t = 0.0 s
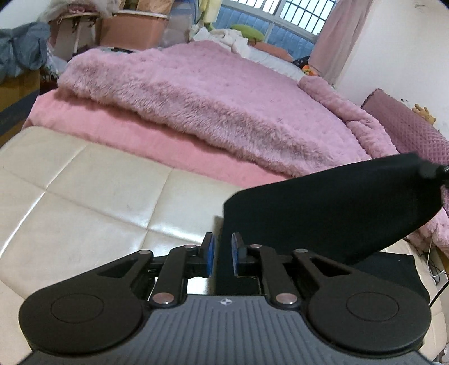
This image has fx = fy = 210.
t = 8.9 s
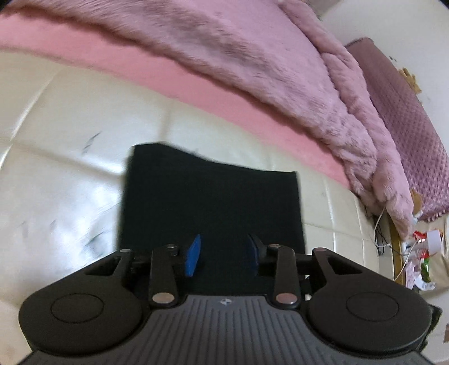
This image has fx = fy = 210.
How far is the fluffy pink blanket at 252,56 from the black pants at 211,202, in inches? From the fluffy pink blanket at 252,56 to the black pants at 211,202 it is 10.9in.
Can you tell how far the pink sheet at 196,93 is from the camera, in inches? From the lens, the pink sheet at 196,93 is about 13.2in away.
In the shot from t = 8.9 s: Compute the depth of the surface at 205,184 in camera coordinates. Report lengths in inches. The image puts the surface at 205,184 at a depth of 10.8in.
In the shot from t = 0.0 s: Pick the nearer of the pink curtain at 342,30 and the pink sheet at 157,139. Weighing the pink curtain at 342,30 against the pink sheet at 157,139 for camera distance, the nearer is the pink sheet.
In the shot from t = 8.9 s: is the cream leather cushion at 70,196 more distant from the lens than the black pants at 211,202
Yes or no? no
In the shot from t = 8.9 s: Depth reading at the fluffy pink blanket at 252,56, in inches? The camera sees the fluffy pink blanket at 252,56 at a depth of 13.0in.
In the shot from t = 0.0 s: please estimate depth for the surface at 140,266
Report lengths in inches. The image puts the surface at 140,266 at a depth of 3.1in.
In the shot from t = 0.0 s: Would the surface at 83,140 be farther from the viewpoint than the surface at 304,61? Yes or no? no
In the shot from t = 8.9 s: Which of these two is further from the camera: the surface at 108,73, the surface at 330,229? Of the surface at 108,73 and the surface at 330,229, the one sitting further away is the surface at 330,229.
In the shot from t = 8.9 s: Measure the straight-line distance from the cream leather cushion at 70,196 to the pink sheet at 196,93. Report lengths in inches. The distance from the cream leather cushion at 70,196 to the pink sheet at 196,93 is 10.3in.
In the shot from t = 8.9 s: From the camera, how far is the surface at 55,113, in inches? The surface at 55,113 appears at a camera distance of 7.5in.
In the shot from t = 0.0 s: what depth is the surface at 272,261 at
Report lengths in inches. The camera sees the surface at 272,261 at a depth of 3.4in.
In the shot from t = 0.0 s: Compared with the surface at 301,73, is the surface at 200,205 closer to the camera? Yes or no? yes
